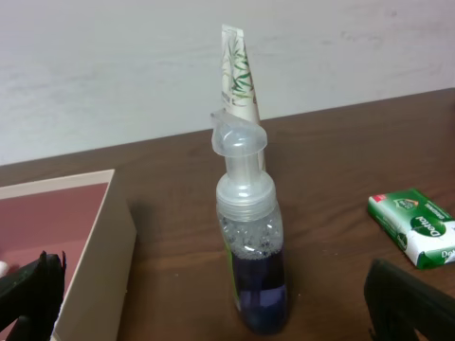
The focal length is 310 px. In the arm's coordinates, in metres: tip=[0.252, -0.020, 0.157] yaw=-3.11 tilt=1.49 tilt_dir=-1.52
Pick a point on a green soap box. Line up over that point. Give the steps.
Green soap box: at (436, 242)
Spot straight below the gripper: below the image
Gap right in the image ≈ 0.173 m
Gap up in the image ≈ 0.143 m
Image right, in the arm's axes = (cos(yaw), sin(yaw)) = (cos(-3.11), sin(-3.11)) = (-1.000, -0.032)
Image up, in the arm's axes = (-sin(yaw), cos(yaw)) = (0.032, -1.000)
Move = gap right × image right + gap up × image up = 0.173 × (-1.000, -0.032) + 0.143 × (0.032, -1.000) = (-0.168, -0.149) m
New position = tip + move = (0.252, -0.020) + (-0.168, -0.149) = (0.084, -0.169) m
Length of the move = √((-0.168)² + (-0.149)²) = 0.225 m
Already lined up (within 0.02 m)? 0.225 ≥ 0.02, so no
